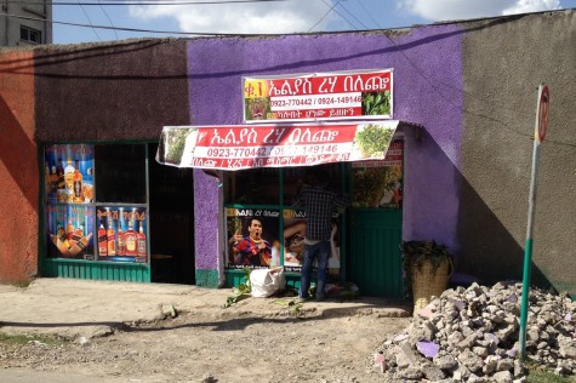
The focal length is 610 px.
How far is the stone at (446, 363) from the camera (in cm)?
572.1
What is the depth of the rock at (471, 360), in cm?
572.7
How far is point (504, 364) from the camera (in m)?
5.617
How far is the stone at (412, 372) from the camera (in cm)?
568.0
